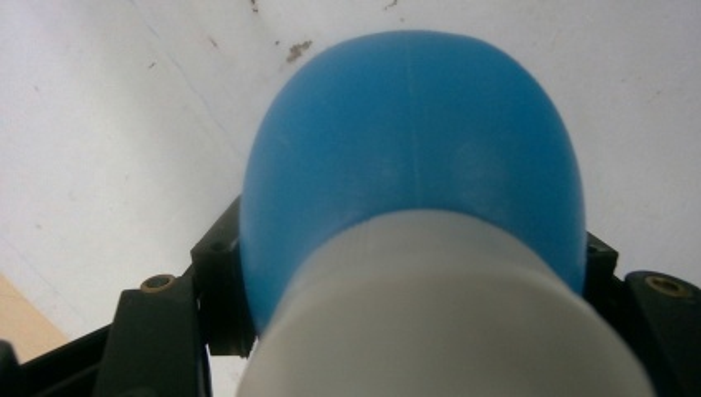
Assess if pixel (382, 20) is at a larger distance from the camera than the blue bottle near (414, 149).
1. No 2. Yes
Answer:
2
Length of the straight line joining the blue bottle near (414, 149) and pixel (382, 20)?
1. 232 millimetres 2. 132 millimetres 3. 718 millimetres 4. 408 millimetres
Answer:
2
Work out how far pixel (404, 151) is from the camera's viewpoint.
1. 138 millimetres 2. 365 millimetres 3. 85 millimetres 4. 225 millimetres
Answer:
3
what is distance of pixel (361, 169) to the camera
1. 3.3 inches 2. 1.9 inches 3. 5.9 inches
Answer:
1
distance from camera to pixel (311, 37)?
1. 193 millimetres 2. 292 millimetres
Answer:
1
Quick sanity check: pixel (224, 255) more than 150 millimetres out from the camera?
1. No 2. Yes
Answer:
1
